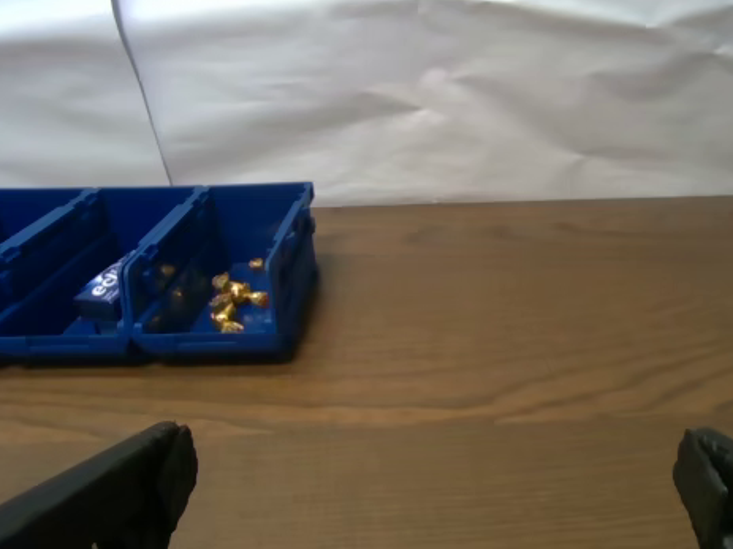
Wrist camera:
| required lateral move for the blue three-compartment tray at pixel (29, 241) | left |
| the blue three-compartment tray at pixel (29, 241) distance along gripper axis | 258 mm |
